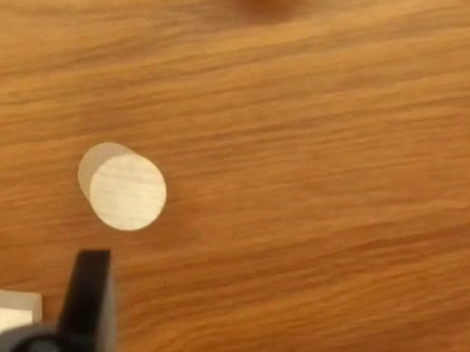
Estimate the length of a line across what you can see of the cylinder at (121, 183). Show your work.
True size ≈ 3.1 cm
Edges: (103, 222), (137, 153)
Size in the image = √((137 − 103)² + (222 − 153)²) = 77 px
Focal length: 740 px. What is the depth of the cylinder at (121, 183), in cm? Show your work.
Depth = focal length × true size / size in the image = 740 × 3.1 / 77 = 29.8 cm
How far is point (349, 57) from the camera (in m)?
0.349
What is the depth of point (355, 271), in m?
0.359
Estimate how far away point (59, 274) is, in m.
0.355
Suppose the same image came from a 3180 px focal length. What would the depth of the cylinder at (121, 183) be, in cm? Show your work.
Depth = focal length × true size / size in the image = 3180 × 3.1 / 77 = 128.0 cm
